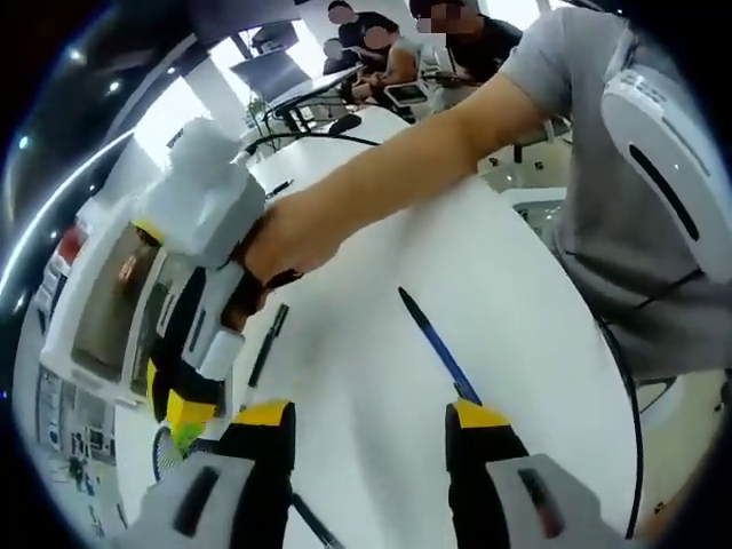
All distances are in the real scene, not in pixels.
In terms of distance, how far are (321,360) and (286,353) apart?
49 mm

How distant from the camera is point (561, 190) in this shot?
0.42 metres

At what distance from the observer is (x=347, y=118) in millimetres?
555

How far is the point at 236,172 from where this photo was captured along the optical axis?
111 mm

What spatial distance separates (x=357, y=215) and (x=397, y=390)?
0.15 meters

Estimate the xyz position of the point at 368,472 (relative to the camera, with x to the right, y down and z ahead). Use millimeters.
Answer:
(-2, 152, 160)

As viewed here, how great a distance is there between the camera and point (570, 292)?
170mm

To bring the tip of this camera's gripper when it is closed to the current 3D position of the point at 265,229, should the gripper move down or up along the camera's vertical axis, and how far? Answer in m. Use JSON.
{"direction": "up", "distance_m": 0.088}

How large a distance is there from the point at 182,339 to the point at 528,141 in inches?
48.58

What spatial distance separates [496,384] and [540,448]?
7.0cm

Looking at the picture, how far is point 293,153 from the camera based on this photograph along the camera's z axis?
0.60 metres

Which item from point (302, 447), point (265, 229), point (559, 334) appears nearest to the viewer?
point (265, 229)

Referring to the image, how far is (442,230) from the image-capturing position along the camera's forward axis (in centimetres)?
26.0

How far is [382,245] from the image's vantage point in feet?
0.92

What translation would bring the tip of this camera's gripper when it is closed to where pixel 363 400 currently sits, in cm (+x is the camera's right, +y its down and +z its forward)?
(-0.4, 4.6, 7.2)

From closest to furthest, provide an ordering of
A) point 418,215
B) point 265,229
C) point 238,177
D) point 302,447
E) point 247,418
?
point 247,418
point 238,177
point 265,229
point 302,447
point 418,215

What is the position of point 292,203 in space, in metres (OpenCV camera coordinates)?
(-0.053, -0.059, 0.150)

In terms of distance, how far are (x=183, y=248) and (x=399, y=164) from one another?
0.19 m

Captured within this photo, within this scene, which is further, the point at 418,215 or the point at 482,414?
the point at 418,215

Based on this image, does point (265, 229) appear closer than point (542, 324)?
Yes

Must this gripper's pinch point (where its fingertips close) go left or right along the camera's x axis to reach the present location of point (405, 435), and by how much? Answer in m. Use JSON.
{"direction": "right", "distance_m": 0.030}

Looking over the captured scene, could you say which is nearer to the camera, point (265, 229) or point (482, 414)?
point (482, 414)

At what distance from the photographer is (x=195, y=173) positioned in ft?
0.29

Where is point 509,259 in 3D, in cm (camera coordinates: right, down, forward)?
(13.8, -3.1, 21.2)

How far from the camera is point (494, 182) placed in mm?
1229

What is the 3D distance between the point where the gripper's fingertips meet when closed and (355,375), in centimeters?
9.1

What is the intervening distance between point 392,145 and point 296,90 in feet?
2.36
